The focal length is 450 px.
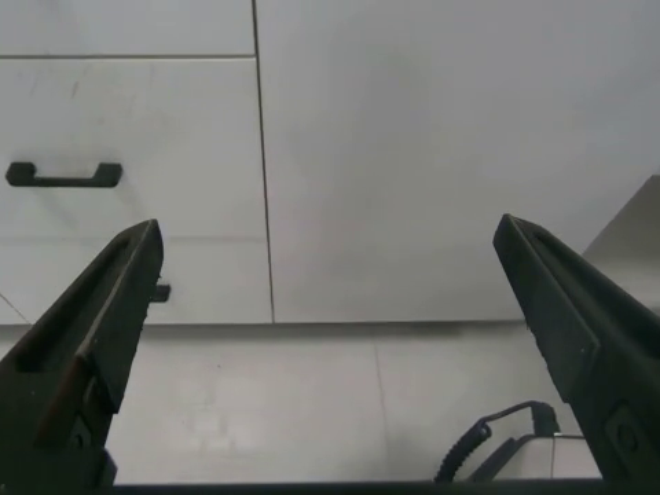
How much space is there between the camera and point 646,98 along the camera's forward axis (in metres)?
0.397

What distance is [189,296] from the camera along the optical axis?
0.608 m

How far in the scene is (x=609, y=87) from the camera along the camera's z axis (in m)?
0.384

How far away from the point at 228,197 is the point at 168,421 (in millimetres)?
414

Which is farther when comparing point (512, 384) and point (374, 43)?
point (512, 384)

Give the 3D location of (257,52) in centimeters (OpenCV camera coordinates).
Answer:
(-5.5, -14.7, 33.7)

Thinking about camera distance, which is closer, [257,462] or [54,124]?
[54,124]

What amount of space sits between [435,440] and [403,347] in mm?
150

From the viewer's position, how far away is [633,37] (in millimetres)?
351

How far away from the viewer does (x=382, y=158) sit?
0.428m

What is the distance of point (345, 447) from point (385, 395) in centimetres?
10.2

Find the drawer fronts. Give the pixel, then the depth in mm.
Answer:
[66, 138], 388 mm

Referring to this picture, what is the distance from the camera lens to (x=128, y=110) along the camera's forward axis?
0.369 m

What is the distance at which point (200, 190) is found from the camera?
447 mm

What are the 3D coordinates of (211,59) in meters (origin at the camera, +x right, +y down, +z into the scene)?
(-0.091, -0.143, 0.337)

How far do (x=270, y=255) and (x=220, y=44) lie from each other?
26.6 cm

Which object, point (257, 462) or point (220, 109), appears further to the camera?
point (257, 462)

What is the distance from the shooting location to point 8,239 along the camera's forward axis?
0.496m
